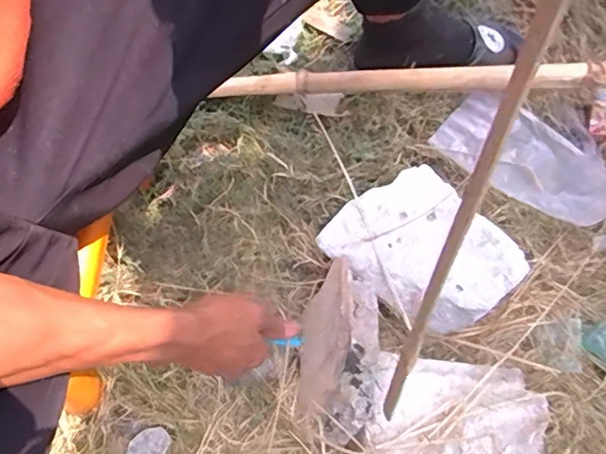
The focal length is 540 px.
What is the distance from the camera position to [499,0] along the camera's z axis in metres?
0.828

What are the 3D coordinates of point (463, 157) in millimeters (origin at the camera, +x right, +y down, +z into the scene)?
(195, -86, 695)

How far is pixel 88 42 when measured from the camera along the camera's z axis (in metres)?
0.332

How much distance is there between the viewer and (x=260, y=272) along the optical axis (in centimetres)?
66.9

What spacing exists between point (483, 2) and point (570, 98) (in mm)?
183

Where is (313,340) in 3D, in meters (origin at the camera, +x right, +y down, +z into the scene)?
(0.010, 0.132, 0.627)

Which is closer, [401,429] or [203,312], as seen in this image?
[203,312]

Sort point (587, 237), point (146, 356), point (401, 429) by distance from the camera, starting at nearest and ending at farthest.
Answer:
1. point (146, 356)
2. point (401, 429)
3. point (587, 237)

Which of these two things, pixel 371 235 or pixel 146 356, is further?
pixel 371 235

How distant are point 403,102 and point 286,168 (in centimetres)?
20.2

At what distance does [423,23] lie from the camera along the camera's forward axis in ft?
2.299

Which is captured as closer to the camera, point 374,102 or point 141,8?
point 141,8

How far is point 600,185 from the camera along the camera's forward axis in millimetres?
690

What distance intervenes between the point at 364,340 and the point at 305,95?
33.5 cm

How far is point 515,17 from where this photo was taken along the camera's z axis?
82.1 cm

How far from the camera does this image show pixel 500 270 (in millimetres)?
605

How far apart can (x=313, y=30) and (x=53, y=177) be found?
52.8cm

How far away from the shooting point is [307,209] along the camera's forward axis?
710 mm

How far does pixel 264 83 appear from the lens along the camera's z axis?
2.314 ft

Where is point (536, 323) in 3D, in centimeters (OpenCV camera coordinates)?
(28.2, 11.8, 69.1)

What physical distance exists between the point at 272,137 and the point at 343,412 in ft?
1.247

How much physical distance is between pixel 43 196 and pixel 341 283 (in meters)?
0.327

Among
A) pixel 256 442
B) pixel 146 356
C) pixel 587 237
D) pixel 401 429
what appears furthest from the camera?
pixel 587 237
